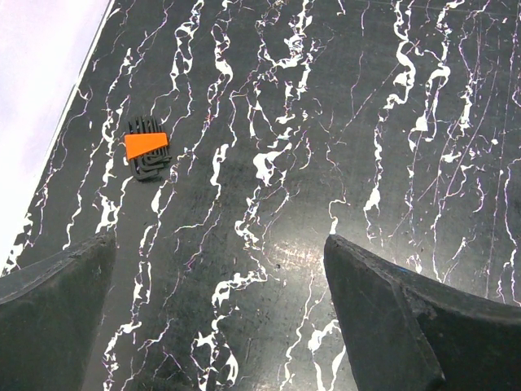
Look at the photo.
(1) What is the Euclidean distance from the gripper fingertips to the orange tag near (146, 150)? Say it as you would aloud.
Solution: Two hundred eighty-six millimetres
